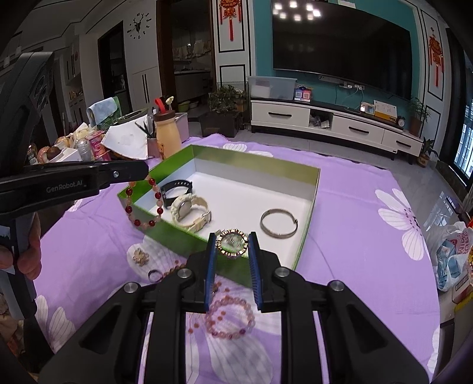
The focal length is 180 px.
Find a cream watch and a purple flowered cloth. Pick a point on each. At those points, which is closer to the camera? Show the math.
Cream watch: pixel (183, 204), depth ≈ 28.6 cm
Purple flowered cloth: pixel (365, 240), depth ≈ 23.8 cm
Depths: 23.8 < 28.6
Closer: purple flowered cloth
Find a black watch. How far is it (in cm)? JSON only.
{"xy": [178, 183], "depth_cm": 36.4}
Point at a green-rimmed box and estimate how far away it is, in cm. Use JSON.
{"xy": [240, 185], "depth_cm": 37.3}
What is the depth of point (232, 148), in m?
0.533
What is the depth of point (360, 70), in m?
1.227
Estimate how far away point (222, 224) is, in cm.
29.2
